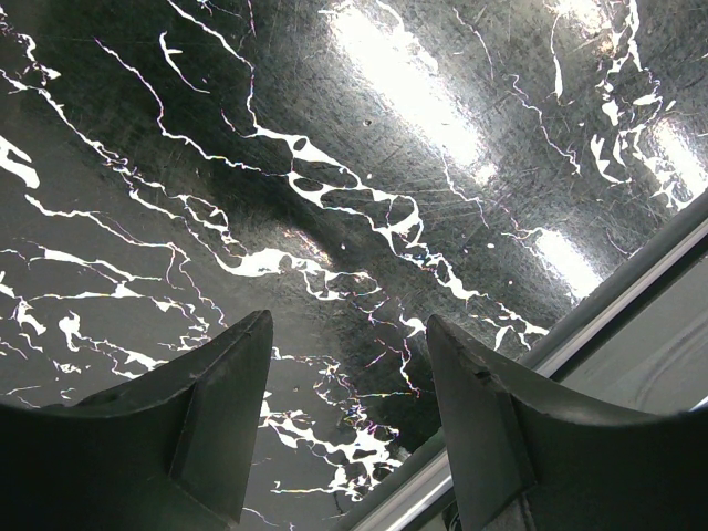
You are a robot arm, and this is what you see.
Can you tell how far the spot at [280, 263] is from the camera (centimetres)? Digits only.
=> 22.7
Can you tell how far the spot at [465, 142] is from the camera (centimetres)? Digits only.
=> 21.9
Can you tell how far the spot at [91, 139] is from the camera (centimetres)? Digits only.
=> 18.6
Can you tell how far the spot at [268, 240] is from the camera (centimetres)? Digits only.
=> 22.1
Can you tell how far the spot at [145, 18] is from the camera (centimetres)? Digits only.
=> 17.2
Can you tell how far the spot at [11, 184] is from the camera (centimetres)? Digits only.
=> 18.7
